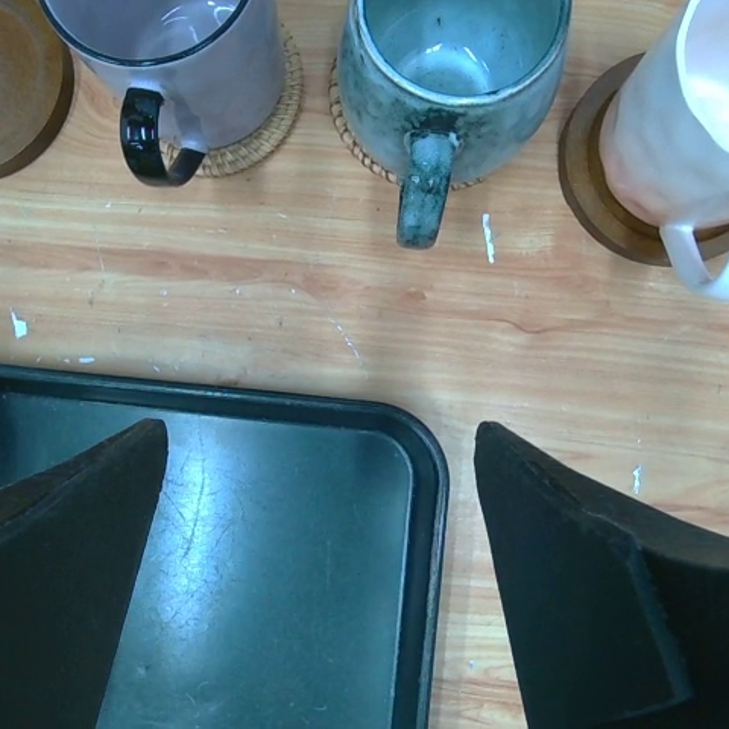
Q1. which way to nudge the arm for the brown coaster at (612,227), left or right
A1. Right

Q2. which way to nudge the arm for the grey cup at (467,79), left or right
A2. Right

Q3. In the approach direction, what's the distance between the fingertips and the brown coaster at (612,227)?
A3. 158 mm

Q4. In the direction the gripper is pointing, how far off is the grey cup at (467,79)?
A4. 214 mm

